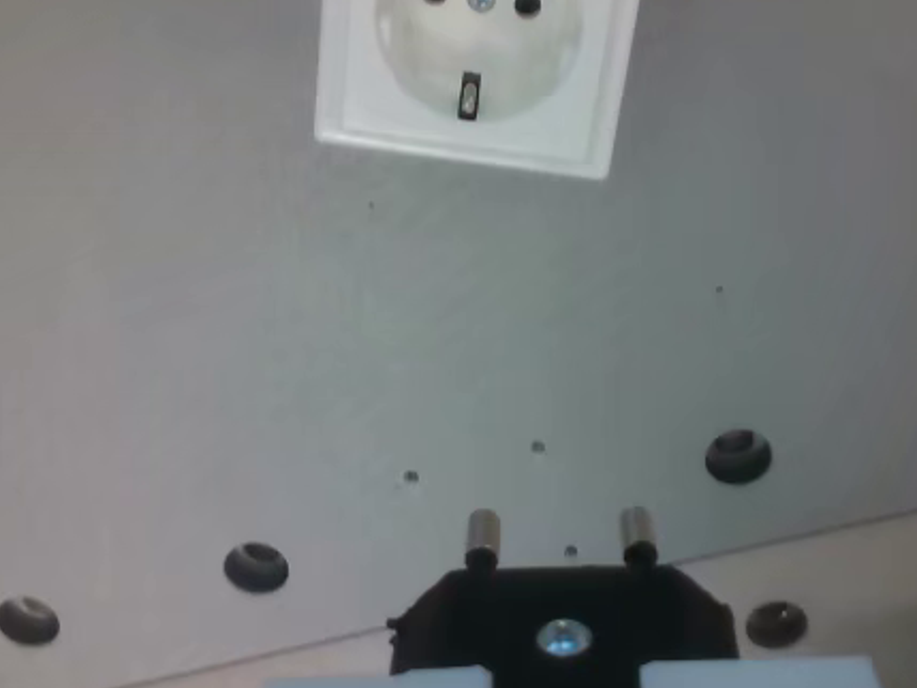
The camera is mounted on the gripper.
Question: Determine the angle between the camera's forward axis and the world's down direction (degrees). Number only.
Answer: 27

